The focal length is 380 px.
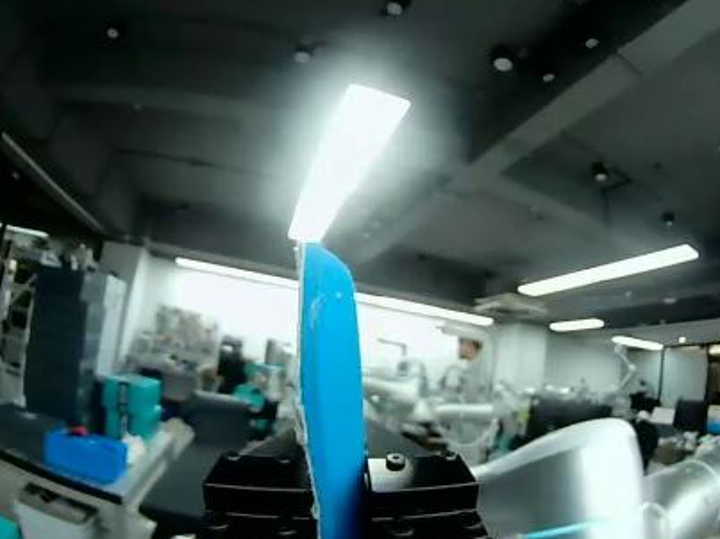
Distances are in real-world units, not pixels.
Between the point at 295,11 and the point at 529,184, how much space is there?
210.6 cm

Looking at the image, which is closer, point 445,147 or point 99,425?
point 99,425

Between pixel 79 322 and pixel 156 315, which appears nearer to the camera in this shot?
pixel 79 322

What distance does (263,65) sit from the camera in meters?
2.265

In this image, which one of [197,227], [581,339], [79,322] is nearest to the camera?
[79,322]

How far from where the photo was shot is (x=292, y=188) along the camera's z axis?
3.855 m

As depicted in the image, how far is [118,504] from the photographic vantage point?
0.927m

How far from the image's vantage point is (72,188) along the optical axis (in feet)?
11.900

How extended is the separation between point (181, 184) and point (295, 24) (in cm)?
299.3

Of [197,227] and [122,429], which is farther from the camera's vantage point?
[197,227]

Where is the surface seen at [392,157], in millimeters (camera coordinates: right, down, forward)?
(266, -905, 2970)

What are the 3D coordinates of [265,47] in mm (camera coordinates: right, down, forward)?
(-594, -1460, 2103)

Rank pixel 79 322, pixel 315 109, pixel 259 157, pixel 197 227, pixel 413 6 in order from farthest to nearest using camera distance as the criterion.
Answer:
1. pixel 197 227
2. pixel 259 157
3. pixel 315 109
4. pixel 413 6
5. pixel 79 322

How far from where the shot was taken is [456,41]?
182.2cm

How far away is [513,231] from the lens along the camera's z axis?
3.933 meters

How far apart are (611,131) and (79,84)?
4.052 m

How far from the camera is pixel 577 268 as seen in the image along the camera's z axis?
3312 mm

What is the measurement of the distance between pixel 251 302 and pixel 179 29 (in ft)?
13.586

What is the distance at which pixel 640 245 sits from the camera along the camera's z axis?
9.440 ft

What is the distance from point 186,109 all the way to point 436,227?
2937 millimetres

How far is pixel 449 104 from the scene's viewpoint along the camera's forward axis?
2333 millimetres

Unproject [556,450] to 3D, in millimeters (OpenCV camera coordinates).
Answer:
(156, 139, 242)

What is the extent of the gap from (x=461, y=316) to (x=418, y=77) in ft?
13.801
